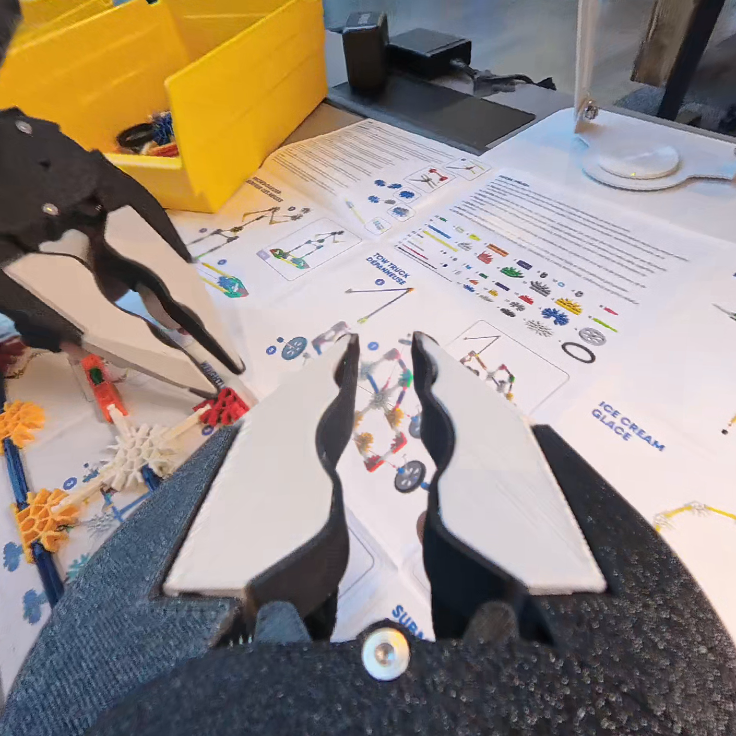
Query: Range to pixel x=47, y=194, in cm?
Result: Maybe 20.8 centimetres.
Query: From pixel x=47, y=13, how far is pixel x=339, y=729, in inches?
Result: The distance is about 31.7 inches.
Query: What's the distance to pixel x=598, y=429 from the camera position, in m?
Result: Maybe 0.203 metres.
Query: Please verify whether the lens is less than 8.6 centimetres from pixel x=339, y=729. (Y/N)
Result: Y
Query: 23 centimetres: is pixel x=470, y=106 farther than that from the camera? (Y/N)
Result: Y
